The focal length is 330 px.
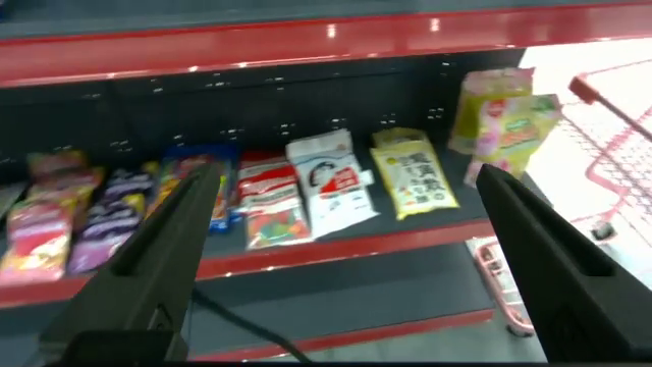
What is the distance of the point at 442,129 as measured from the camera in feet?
2.739

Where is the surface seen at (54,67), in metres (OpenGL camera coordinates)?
(-0.250, 0.116, -0.313)

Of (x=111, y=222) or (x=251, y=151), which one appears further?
(x=251, y=151)

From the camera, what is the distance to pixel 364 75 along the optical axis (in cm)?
70.8

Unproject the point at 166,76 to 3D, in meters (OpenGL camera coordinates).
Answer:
(-0.299, 0.219, -0.641)

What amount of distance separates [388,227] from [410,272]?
413 millimetres

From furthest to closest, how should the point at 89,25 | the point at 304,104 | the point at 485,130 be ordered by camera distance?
the point at 304,104
the point at 485,130
the point at 89,25

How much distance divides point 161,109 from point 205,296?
0.533 metres

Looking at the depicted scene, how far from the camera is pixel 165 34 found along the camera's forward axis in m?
0.314

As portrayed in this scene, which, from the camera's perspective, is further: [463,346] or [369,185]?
[463,346]

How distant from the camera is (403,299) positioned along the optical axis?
95.1 cm

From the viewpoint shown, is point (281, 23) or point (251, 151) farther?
point (251, 151)

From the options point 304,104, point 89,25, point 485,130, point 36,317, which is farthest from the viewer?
point 36,317

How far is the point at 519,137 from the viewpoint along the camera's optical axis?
2.089ft

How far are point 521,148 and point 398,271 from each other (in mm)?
505

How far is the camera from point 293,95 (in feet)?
2.341

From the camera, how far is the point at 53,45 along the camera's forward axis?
0.308m

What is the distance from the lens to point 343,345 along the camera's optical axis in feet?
3.070

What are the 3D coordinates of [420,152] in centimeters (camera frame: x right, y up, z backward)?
(21.9, 8.6, -74.8)

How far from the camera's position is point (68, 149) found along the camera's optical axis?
0.720m

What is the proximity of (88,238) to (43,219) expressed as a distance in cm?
9.2

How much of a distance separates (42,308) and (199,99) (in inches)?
29.88

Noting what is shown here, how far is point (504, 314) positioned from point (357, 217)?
1.936ft
